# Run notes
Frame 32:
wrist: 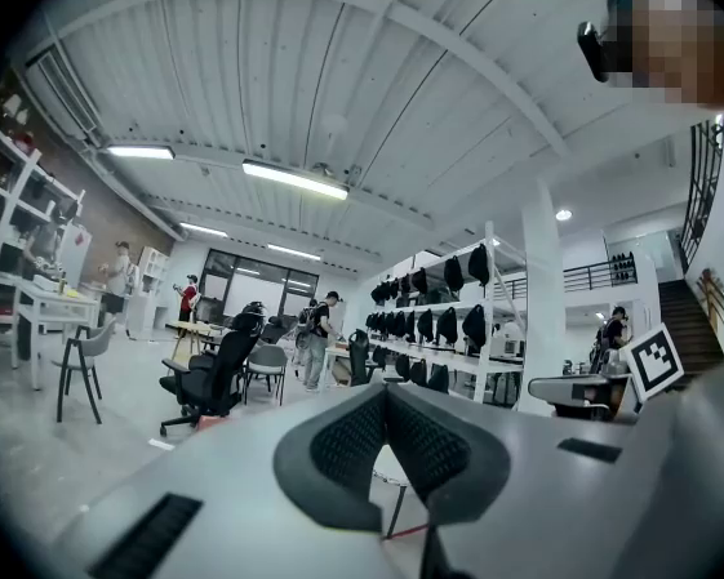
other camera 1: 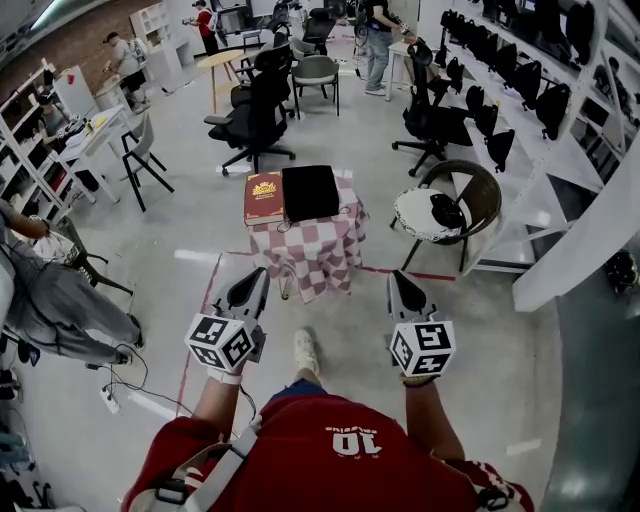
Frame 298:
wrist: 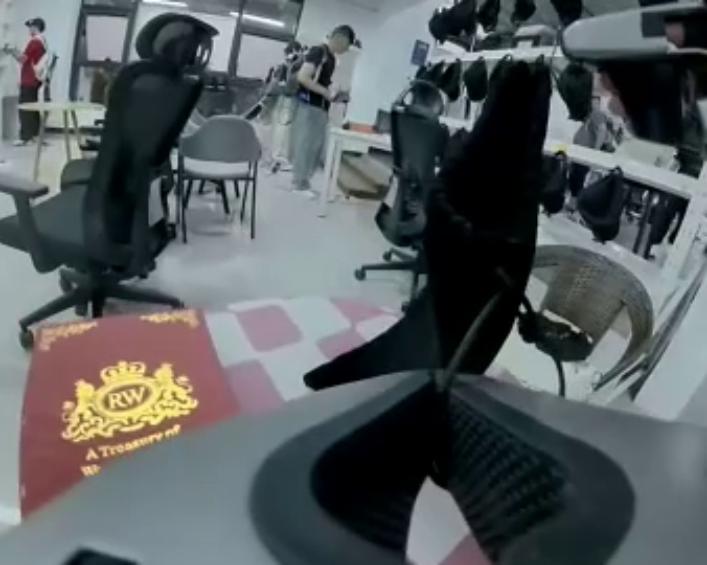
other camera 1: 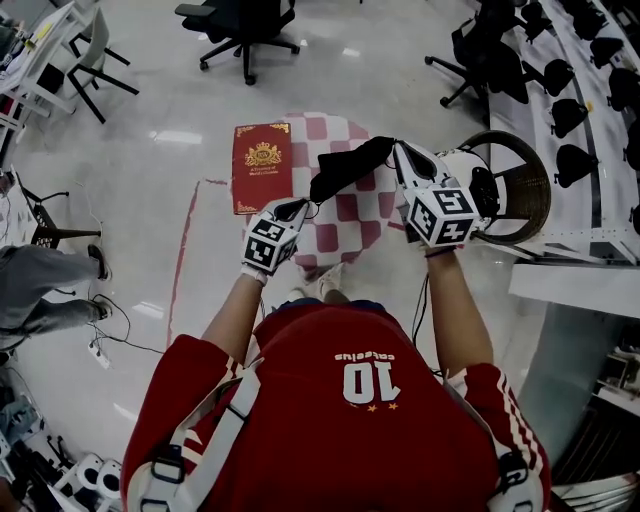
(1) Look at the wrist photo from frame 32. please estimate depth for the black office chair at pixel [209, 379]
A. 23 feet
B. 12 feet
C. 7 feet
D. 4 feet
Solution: D. 4 feet
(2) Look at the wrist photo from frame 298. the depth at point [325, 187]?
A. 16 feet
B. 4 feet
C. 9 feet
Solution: C. 9 feet
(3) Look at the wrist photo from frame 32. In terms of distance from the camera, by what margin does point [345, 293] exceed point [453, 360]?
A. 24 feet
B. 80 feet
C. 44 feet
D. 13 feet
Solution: D. 13 feet
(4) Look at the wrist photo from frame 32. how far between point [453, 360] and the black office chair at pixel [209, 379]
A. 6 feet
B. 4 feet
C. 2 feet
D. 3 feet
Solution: A. 6 feet
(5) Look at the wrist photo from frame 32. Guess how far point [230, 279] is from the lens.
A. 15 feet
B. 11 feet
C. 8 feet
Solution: A. 15 feet
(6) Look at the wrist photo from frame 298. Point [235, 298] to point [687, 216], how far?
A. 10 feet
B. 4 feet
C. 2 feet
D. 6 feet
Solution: D. 6 feet
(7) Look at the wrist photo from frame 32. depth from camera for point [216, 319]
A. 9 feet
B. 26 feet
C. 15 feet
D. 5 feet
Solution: C. 15 feet
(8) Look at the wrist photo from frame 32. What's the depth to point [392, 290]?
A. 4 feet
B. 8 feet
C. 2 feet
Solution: B. 8 feet
